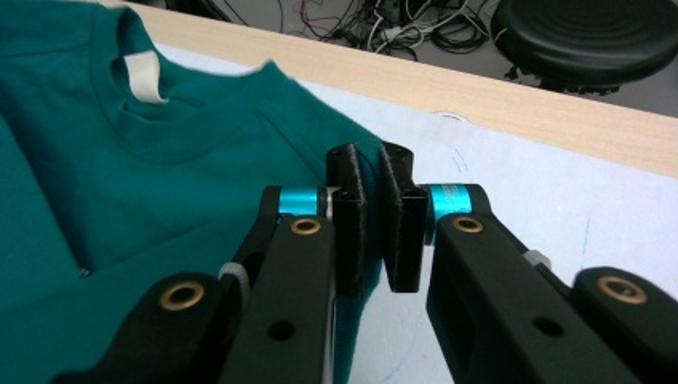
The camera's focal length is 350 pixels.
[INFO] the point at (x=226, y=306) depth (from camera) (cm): 6
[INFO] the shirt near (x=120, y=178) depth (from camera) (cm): 22
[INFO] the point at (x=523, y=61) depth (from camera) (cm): 64
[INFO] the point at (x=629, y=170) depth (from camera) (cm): 23
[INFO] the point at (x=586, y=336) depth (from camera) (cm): 5
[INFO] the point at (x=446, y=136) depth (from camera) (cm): 26
